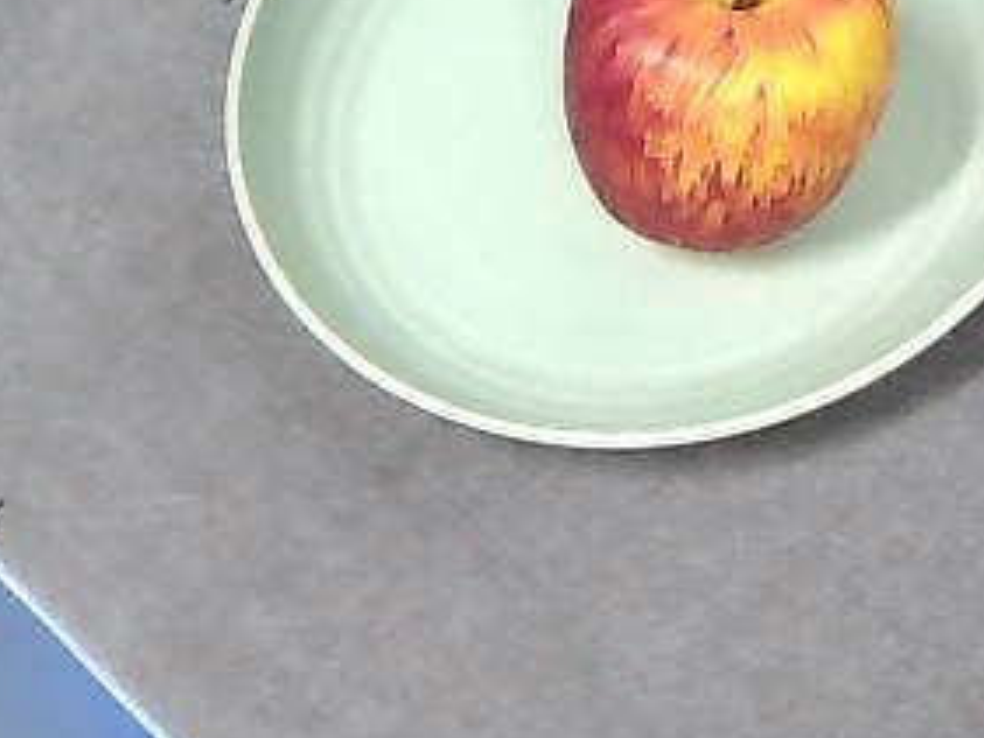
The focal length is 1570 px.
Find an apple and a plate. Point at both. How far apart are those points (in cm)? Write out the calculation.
Apple: at (726, 54), depth ≈ 32.0 cm
Plate: at (404, 138), depth ≈ 40.3 cm
Offset in the image plane ≈ 6.5 cm
Depth offset = 40.3 − 32.0 = 8.3 cm
Distance = √(offset in the image plane² + depth offset²) = √(6.5² + 8.3²) = 10.5 cm
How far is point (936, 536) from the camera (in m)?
0.342
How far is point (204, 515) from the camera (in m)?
0.381
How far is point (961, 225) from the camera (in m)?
0.356
